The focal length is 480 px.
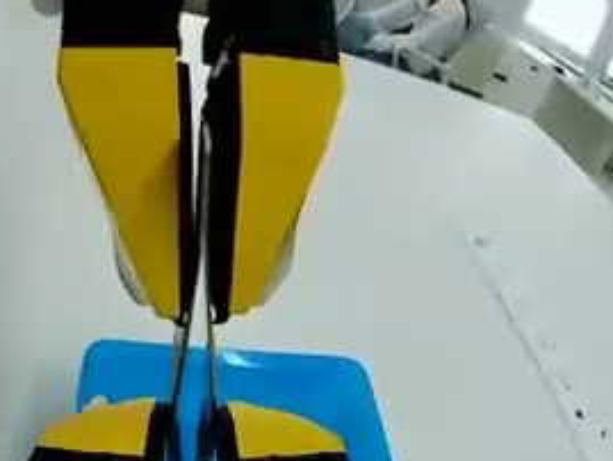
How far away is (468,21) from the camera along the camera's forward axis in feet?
6.911

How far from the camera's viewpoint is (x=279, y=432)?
0.096 metres

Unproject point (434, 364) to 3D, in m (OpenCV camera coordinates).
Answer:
(0.090, 0.091, 0.316)

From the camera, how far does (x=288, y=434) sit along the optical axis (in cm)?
9.5

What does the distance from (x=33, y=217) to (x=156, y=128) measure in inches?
9.43

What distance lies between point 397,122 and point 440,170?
0.108 meters

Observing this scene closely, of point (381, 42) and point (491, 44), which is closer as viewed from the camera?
point (381, 42)

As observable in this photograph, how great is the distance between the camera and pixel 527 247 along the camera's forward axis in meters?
0.515

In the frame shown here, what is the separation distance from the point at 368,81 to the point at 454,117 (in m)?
0.168

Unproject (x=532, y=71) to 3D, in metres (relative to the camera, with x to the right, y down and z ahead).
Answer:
(1.613, -1.021, 2.962)

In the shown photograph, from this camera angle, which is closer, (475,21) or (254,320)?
(254,320)

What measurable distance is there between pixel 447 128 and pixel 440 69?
5.229 ft

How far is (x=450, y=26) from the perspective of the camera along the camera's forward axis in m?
2.063

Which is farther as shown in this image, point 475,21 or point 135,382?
point 475,21

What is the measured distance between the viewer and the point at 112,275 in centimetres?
26.3

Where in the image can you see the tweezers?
[210, 354]

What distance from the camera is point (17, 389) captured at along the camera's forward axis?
185mm

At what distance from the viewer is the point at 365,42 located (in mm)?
2092
